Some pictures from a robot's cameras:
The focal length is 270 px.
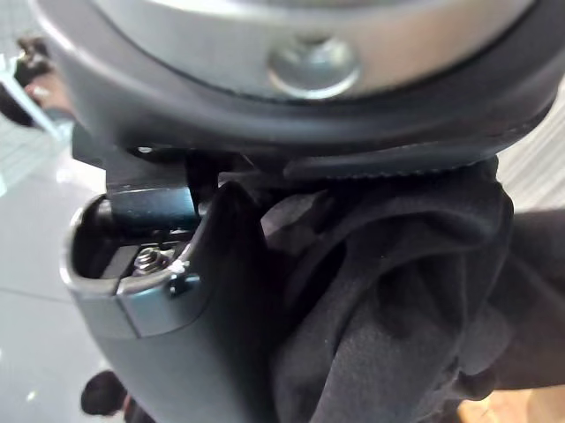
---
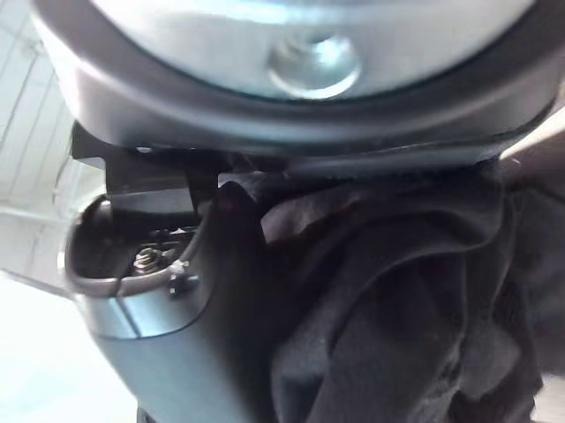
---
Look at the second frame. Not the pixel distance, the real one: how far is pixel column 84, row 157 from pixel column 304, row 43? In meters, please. Around 0.063 m, point to point.
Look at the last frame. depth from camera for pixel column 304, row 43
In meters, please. It's roughly 0.047 m from the lens.
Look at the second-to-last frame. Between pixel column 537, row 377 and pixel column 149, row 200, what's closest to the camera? Pixel column 149, row 200 is closer.
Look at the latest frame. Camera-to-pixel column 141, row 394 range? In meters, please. Close to 0.070 m.
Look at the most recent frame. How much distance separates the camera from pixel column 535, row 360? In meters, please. About 0.113 m from the camera.
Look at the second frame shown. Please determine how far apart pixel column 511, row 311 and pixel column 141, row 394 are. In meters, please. Just about 0.147 m.
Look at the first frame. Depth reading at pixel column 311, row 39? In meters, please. The camera is 0.043 m from pixel column 311, row 39.
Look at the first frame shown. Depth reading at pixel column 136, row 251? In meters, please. Approximately 0.061 m.
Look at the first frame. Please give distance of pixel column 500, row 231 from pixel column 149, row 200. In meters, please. roughly 0.090 m
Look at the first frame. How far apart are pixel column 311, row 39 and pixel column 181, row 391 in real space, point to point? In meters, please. Best guess: 0.084 m.
